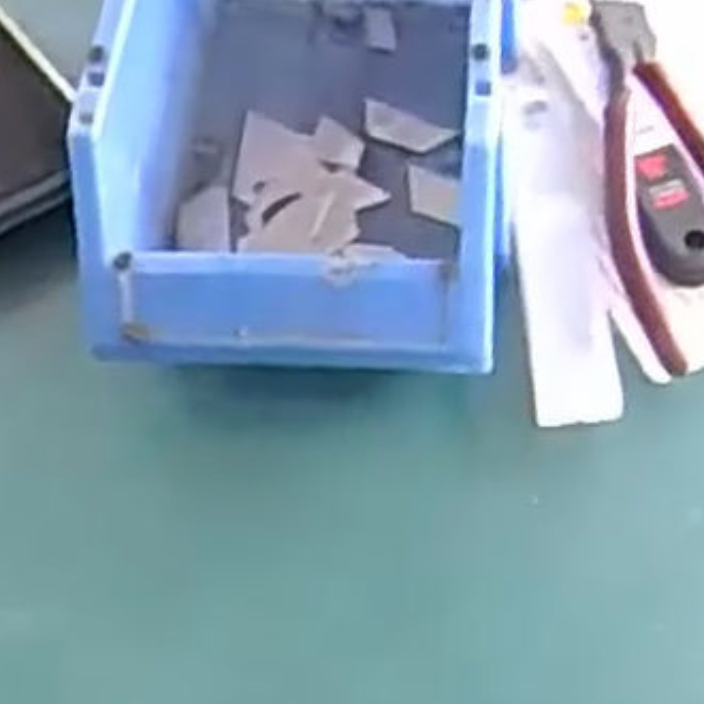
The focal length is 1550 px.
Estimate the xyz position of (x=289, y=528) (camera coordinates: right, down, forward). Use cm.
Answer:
(-1.8, 5.1, 45.4)

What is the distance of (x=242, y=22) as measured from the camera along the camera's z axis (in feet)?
1.923

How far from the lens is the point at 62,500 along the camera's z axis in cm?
46.5

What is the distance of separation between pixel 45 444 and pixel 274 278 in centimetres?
8.7

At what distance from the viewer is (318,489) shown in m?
0.459

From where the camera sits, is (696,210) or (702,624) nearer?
(702,624)

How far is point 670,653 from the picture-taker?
42.1 centimetres

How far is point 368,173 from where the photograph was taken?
1.735ft

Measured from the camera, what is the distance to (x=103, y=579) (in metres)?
0.452

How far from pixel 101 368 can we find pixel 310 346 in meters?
0.066

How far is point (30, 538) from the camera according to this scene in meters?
0.462

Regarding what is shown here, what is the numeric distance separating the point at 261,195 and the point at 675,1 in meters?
0.209

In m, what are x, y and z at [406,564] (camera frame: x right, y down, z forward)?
(0.016, 0.060, 0.444)

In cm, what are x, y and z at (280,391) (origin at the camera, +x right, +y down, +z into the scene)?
(-2.1, 1.2, 46.8)

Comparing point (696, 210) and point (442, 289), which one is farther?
point (696, 210)

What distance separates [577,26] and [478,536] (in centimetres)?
20.3

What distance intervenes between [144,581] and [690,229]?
202mm

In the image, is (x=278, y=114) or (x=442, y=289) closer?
(x=442, y=289)

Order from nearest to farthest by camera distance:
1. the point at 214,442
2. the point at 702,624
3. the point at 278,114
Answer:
the point at 702,624
the point at 214,442
the point at 278,114

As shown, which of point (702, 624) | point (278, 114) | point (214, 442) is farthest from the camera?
point (278, 114)

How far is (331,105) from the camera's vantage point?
54.9 centimetres

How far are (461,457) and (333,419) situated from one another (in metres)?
0.040

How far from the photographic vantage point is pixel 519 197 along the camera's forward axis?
1.641ft
